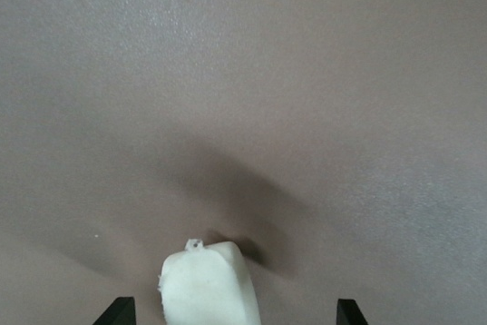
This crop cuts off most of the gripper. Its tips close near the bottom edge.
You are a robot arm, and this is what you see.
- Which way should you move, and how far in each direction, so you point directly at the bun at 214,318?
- 0.7 centimeters to the left, 1.1 centimeters up
